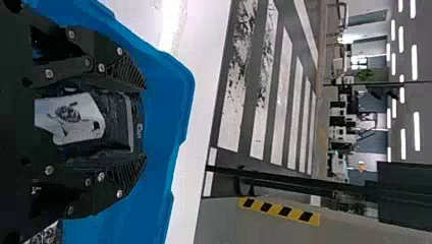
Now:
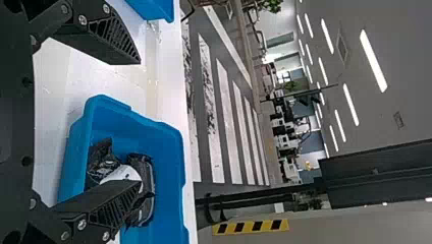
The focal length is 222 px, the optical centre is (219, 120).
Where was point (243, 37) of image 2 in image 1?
[321, 7]
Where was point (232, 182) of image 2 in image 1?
[271, 161]
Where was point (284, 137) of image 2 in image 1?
[341, 130]
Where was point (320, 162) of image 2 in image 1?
[380, 164]
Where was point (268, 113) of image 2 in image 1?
[329, 99]
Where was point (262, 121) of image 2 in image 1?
[320, 106]
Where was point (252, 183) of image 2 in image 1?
[291, 168]
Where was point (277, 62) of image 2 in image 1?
[356, 44]
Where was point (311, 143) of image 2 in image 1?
[371, 143]
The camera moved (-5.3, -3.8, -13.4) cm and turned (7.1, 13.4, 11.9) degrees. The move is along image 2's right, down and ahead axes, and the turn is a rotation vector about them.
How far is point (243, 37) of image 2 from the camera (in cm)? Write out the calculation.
In image 1: (321, 7)
Lens distortion: small
Corrected for the turn = (321, 7) rotated by (-7.1, -13.4, -11.9) degrees = (241, 34)
Disparity in y = 34 - 37 = -3 px, too small to triangulate
Estimated depth ≈ 747.1 cm
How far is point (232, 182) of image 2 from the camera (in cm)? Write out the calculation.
In image 1: (271, 161)
Lens distortion: small
Corrected for the turn = (271, 161) rotated by (-7.1, -13.4, -11.9) degrees = (229, 182)
Disparity in x = 229 - 232 = -3 px, too small to triangulate
Estimated depth ≈ 333.5 cm
